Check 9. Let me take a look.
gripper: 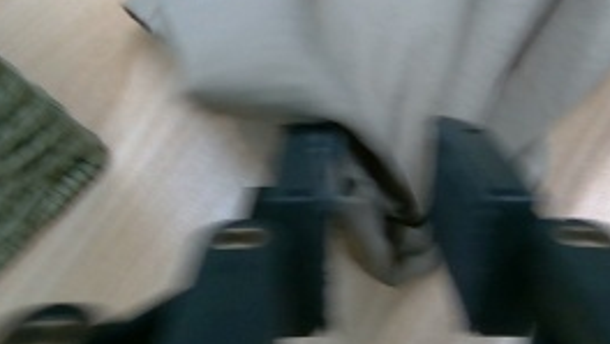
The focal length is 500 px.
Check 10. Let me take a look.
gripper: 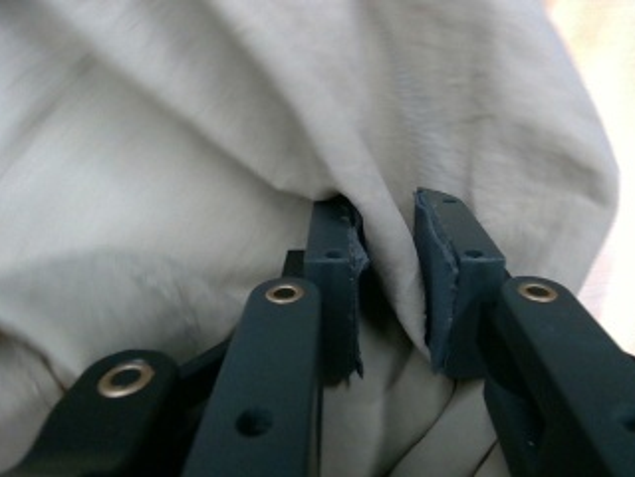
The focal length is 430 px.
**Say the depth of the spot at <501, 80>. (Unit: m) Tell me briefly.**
0.105m, roughly.

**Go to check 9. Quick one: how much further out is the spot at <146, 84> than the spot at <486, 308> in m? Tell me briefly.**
0.117m behind.

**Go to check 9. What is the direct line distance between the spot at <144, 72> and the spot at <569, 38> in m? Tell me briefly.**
The distance is about 0.151m.

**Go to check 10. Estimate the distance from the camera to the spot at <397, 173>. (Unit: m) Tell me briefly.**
0.106m from the camera.

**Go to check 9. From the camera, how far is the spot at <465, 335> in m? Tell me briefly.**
I'd estimate 0.134m.

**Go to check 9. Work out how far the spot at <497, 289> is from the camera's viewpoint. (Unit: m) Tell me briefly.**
0.077m or so.

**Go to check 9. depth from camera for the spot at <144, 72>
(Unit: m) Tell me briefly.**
0.197m.

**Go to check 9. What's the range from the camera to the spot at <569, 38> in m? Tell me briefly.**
The spot at <569, 38> sits about 0.148m away.

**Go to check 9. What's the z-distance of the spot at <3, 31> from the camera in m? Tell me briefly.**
The depth is 0.222m.

